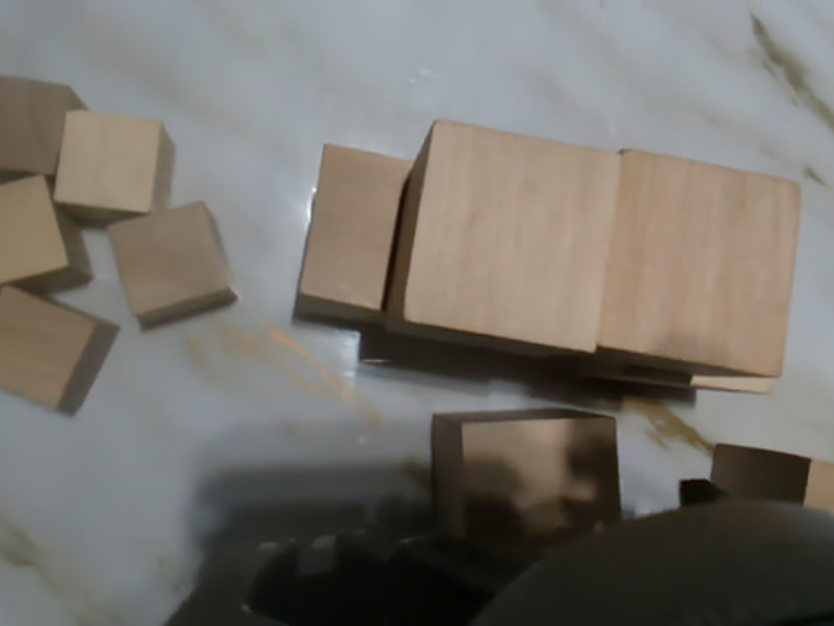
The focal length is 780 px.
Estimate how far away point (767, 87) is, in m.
0.308
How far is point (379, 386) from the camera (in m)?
0.280
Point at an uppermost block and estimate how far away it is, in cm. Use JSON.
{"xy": [18, 106], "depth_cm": 24.3}
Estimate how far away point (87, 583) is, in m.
0.262
